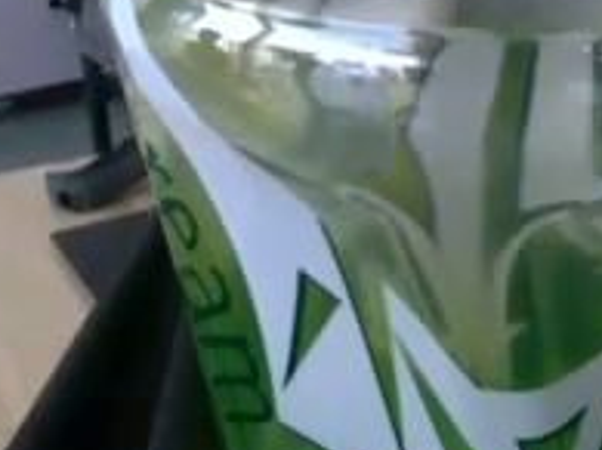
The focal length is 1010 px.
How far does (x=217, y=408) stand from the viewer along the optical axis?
9.3cm

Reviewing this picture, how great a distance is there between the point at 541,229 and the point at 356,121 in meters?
0.015

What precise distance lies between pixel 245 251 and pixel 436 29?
0.073 feet

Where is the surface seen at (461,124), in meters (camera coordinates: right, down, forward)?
(0.011, -0.006, 0.066)

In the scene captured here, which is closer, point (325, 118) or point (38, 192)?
point (325, 118)

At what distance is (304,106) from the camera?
2.77 inches

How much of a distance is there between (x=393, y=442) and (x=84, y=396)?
28mm

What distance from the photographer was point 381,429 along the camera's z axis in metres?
0.080

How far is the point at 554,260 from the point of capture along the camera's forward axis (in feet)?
0.234

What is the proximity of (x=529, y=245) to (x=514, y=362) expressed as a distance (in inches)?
0.41

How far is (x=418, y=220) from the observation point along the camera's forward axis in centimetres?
7.0

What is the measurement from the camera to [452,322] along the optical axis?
2.88 inches

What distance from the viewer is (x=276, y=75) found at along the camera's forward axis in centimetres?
7.2

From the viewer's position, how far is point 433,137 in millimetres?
67

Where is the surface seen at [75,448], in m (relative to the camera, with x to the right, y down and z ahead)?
(-0.019, 0.019, 0.087)

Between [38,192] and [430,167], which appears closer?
[430,167]

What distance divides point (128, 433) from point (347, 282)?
0.094 ft

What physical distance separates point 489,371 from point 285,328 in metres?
0.016

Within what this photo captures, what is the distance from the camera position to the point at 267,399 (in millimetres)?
84

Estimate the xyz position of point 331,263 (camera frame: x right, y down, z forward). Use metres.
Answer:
(0.002, 0.003, 0.074)
